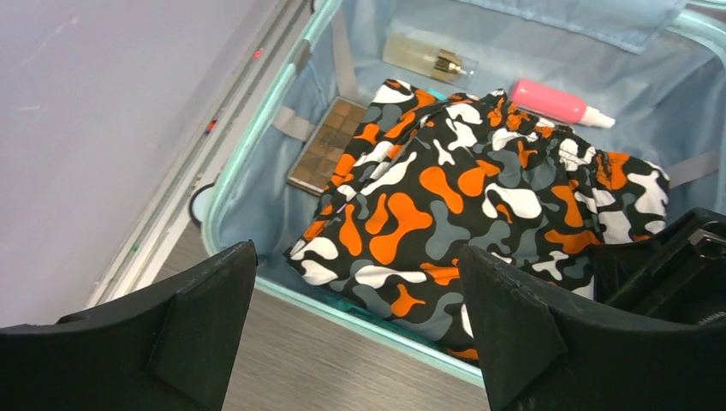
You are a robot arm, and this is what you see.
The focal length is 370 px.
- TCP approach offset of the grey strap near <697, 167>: 175 millimeters
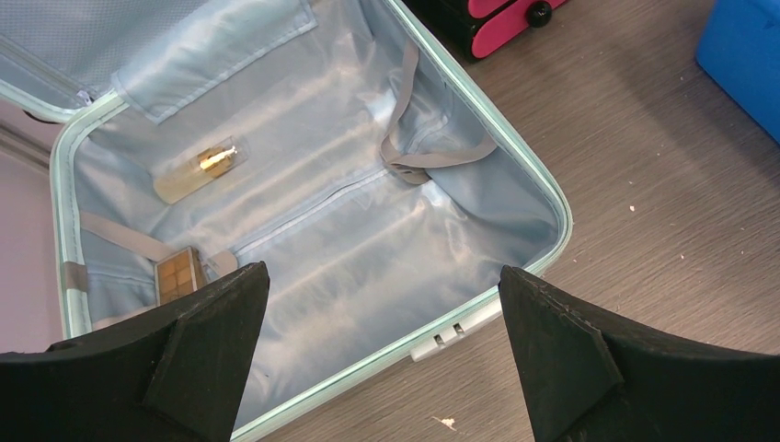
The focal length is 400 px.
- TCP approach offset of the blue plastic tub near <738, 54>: 286 millimeters
